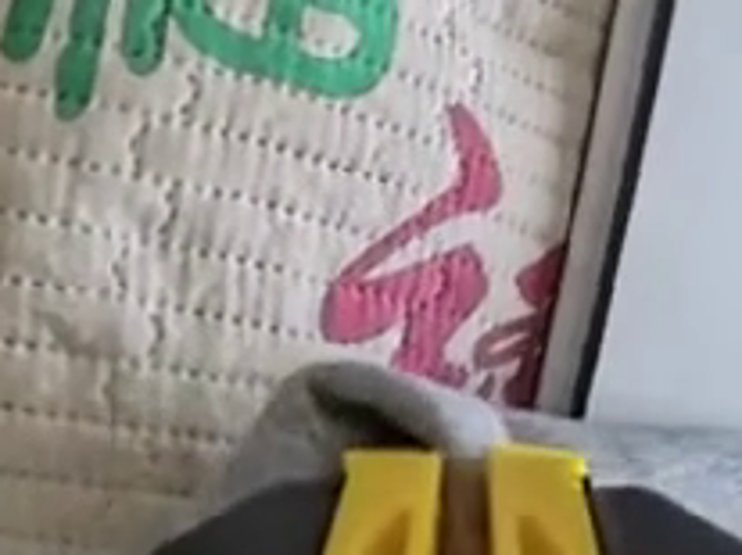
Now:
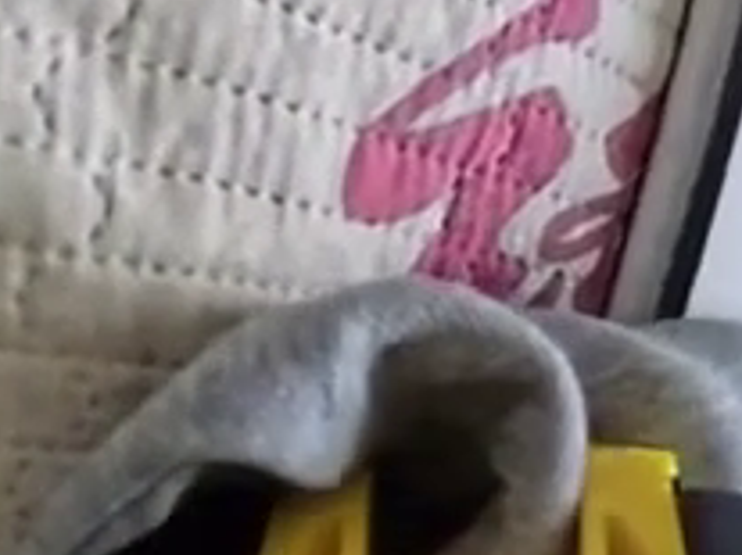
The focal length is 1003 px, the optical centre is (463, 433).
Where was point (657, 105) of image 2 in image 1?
[560, 250]
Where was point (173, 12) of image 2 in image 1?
[198, 214]
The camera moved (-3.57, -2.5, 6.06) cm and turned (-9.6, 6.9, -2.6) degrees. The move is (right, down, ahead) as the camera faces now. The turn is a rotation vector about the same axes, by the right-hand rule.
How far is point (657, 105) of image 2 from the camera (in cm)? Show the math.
Match in image 1: (560, 250)
Lens distortion: too large to triangulate
Depth by eye: about 16.9 cm
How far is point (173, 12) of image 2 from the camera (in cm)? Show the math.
Match in image 1: (198, 214)
Lens distortion: too large to triangulate
Depth by eye: about 10.7 cm
